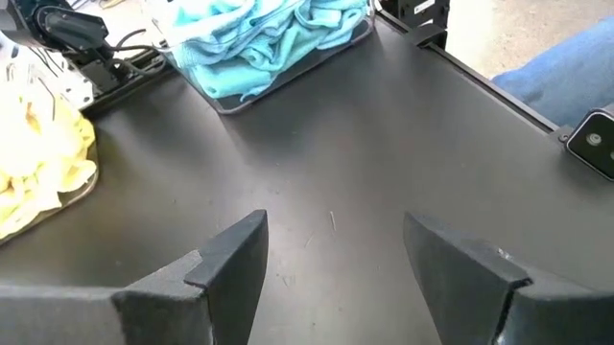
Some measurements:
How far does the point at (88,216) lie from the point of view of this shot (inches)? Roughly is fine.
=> Looks like 14 in.
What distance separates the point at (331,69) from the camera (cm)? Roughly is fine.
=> About 38 cm.
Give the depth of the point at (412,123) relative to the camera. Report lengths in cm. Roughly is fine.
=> Close to 30 cm.
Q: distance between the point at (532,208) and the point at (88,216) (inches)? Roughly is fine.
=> 17 in or so.
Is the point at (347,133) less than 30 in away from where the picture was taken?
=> Yes.
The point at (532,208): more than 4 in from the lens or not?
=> Yes.
